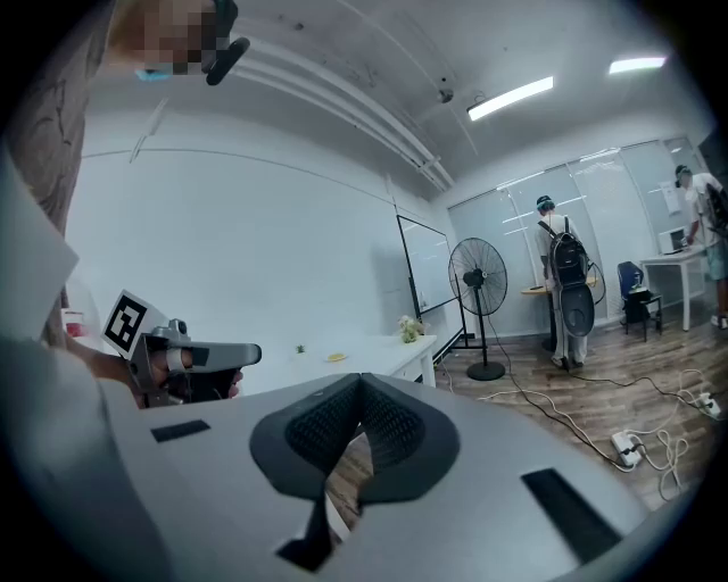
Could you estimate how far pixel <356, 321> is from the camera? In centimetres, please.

about 136.5 cm

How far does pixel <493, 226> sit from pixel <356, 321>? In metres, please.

about 2.866 m

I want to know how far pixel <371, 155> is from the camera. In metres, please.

about 2.130 m

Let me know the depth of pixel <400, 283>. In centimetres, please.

about 188.6 cm

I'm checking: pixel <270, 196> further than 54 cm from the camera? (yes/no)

yes

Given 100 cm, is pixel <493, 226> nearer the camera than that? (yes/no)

no

